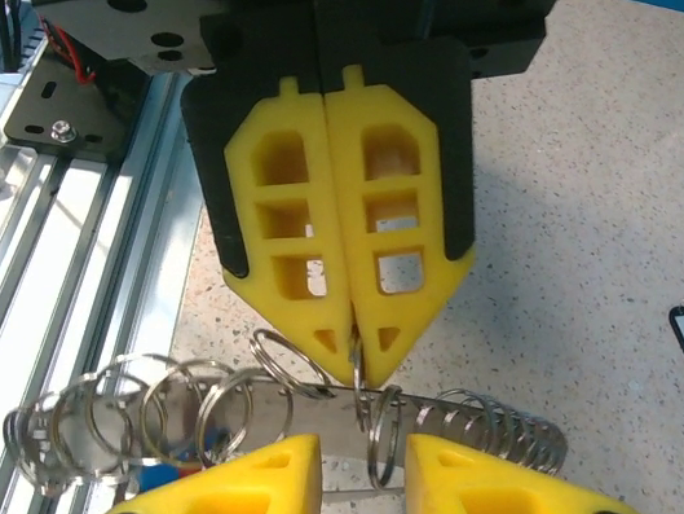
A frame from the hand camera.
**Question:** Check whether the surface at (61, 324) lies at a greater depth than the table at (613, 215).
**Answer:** No.

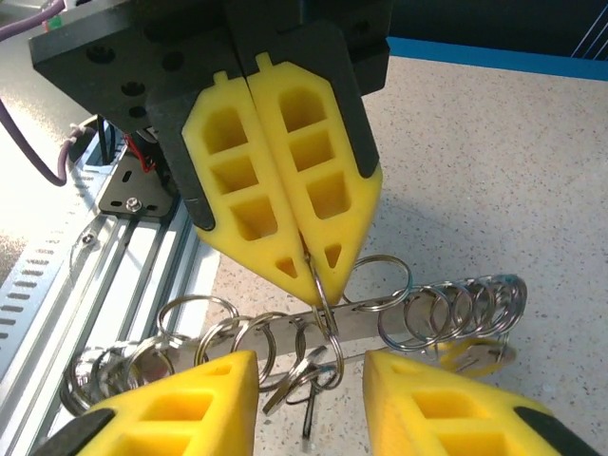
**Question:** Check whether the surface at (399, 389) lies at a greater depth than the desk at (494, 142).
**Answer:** No.

